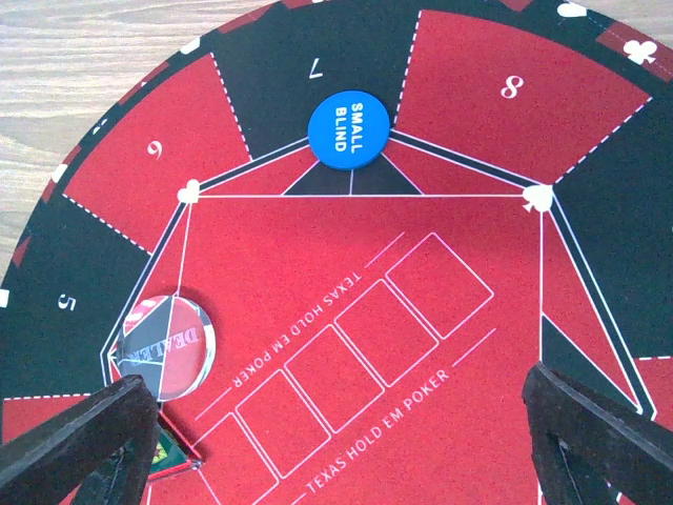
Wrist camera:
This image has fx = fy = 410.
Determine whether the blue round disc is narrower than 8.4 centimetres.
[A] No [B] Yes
B

